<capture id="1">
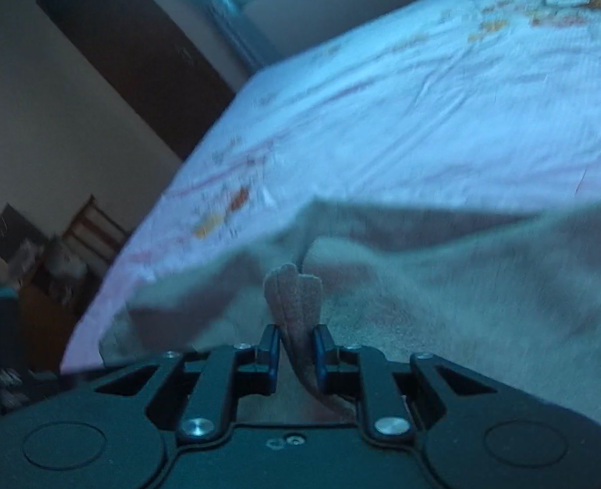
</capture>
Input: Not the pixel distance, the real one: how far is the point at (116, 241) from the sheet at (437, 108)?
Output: 2.167 metres
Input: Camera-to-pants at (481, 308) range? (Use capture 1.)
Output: 0.180 metres
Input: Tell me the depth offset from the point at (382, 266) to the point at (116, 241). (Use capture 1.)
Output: 1.764 metres
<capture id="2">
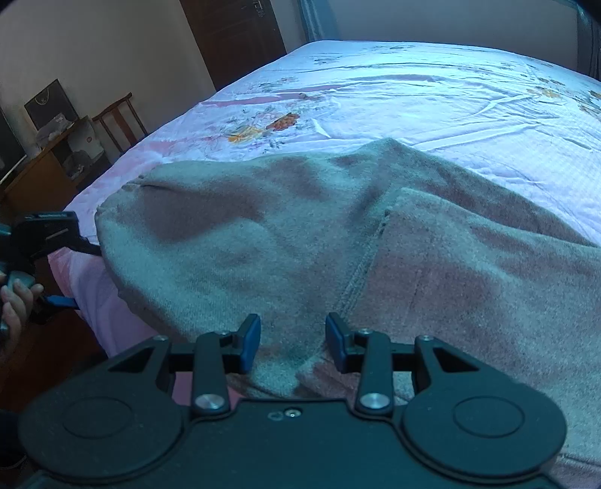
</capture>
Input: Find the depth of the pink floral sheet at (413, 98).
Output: 0.380 metres
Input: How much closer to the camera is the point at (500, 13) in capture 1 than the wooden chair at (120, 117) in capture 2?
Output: 1.099 metres
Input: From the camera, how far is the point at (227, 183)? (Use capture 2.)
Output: 0.266 metres
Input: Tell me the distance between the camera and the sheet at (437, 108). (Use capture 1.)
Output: 0.372 metres
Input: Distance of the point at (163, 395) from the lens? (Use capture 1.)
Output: 0.068 metres
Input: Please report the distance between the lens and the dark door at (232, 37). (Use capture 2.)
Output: 1.671 metres
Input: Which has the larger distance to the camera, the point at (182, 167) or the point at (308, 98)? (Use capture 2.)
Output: the point at (308, 98)
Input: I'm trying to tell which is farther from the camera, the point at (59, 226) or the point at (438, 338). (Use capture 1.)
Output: the point at (59, 226)
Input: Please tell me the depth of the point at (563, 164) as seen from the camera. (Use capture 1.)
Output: 0.209 metres
